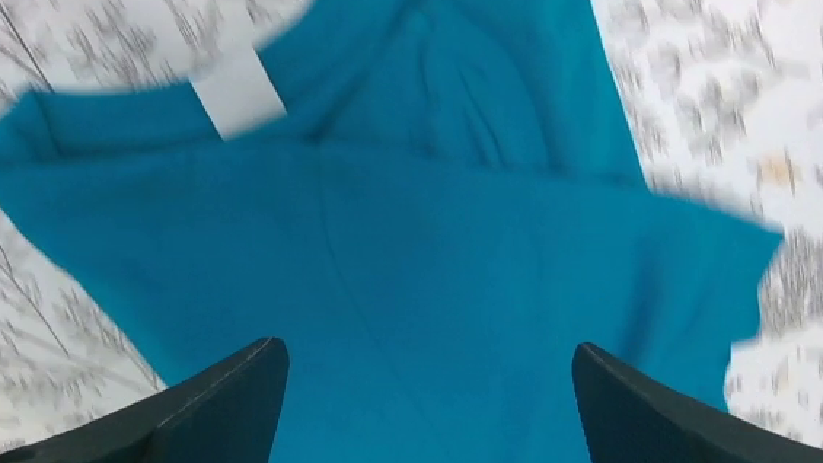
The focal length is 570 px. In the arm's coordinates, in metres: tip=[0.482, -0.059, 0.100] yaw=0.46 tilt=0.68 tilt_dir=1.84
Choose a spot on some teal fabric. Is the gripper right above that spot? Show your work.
Teal fabric: pixel (446, 222)
Spot straight below the gripper: (396, 286)
Gap right in the picture ≈ 0.020 m
Gap up in the picture ≈ 0.026 m
Picture right, in the arm's axes = (cos(yaw), sin(yaw)) = (cos(0.46), sin(0.46)) = (0.896, 0.444)
Picture up, in the arm's axes = (-sin(yaw), cos(yaw)) = (-0.444, 0.896)
Move = gap right × picture right + gap up × picture up = 0.020 × (0.896, 0.444) + 0.026 × (-0.444, 0.896) = (0.006, 0.032) m
Goal = tip + move = (0.482, -0.059) + (0.006, 0.032) = (0.488, -0.027) m
Length of the move = √(0.006² + 0.032²) = 0.033 m
Lined up (within 0.02 m)? 0.033 ≥ 0.02, so no
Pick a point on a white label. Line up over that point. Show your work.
White label: pixel (239, 98)
Spot straight below the gripper: (396, 286)
Gap right in the picture ≈ -0.057 m
Gap up in the picture ≈ 0.072 m
Picture right, in the arm's axes = (cos(yaw), sin(yaw)) = (cos(0.46), sin(0.46)) = (0.896, 0.444)
Picture up, in the arm's axes = (-sin(yaw), cos(yaw)) = (-0.444, 0.896)
Move = gap right × picture right + gap up × picture up = -0.057 × (0.896, 0.444) + 0.072 × (-0.444, 0.896) = (-0.083, 0.039) m
Goal = tip + move = (0.482, -0.059) + (-0.083, 0.039) = (0.399, -0.020) m
Length of the move = √((-0.083)² + 0.039²) = 0.092 m
Already lined up (within 0.02 m)? 0.092 ≥ 0.02, so no
